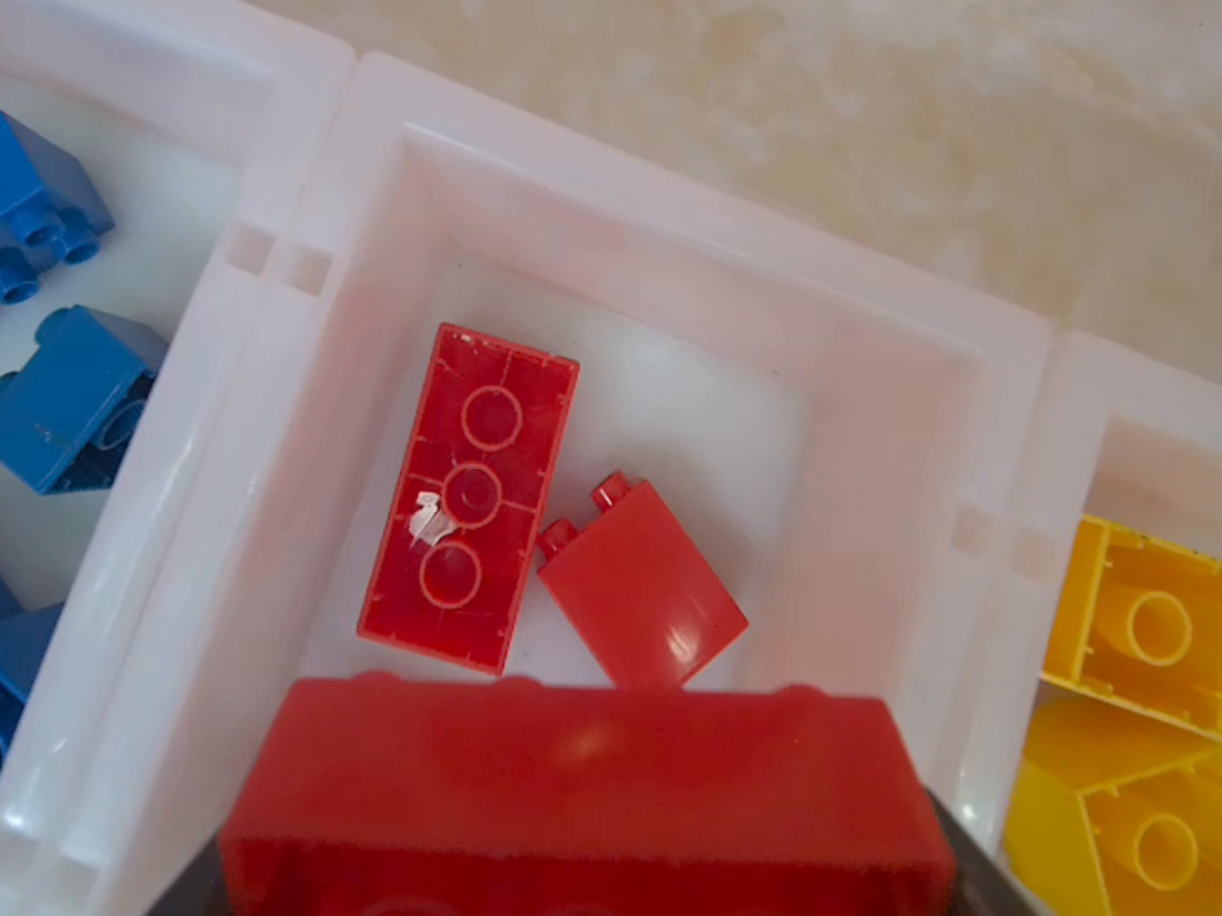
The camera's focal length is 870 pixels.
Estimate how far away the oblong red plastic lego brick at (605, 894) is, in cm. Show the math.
Physical size: about 6.3 cm
Edges: (228, 880), (945, 908)
Apparent size = sqrt((945 - 228)^2 + (908 - 880)^2) = 718 px
Depth = focal length * physical size / apparent size = 870 * 6.3 / 718 = 7.6 cm
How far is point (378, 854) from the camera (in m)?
0.074
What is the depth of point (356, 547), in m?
0.206
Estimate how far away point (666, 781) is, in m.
0.081
